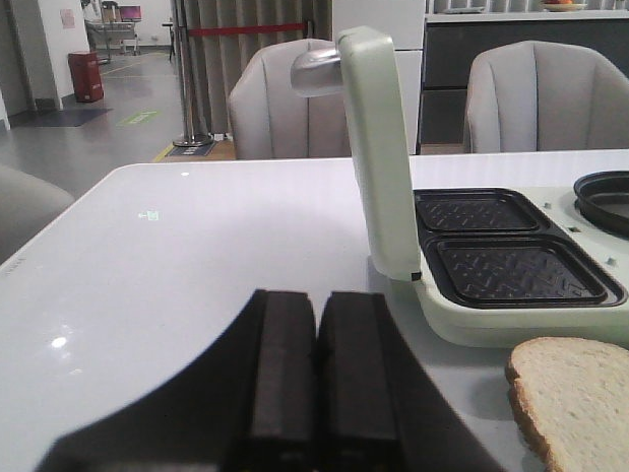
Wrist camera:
In this image, the depth of the surface at x=570, y=396 is roughly 313 millimetres.
In this image, the depth of the surface at x=187, y=317 is roughly 469 millimetres.
In this image, the depth of the surface at x=562, y=332 is roughly 367 millimetres.
In this image, the depth of the surface at x=384, y=68 is roughly 297 millimetres.
In this image, the depth of the surface at x=300, y=272 is roughly 539 millimetres.
In this image, the depth of the surface at x=350, y=442 is roughly 73 millimetres.
